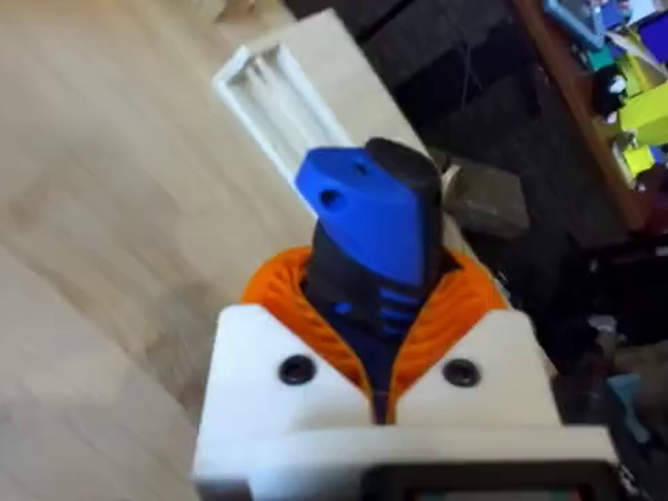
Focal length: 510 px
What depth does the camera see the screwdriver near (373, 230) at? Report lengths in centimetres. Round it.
Approximately 15 cm
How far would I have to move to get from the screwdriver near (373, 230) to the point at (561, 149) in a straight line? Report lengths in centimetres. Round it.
Approximately 322 cm
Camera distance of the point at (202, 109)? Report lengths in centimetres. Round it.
Approximately 40 cm
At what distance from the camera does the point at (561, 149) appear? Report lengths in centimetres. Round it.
Approximately 300 cm
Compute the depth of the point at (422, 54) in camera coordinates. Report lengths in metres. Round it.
Approximately 2.47 m
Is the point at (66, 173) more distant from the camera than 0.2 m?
Yep
